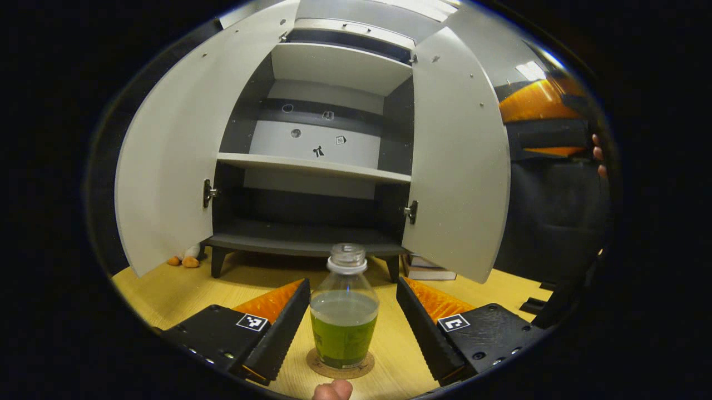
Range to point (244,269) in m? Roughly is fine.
0.41 m

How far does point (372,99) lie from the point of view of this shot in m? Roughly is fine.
0.62 m

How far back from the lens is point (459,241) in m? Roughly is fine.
0.27 m

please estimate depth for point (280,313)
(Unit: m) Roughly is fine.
0.08 m

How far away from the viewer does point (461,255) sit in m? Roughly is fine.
0.26 m

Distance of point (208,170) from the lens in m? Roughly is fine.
0.25 m

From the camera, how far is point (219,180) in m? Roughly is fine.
0.32 m

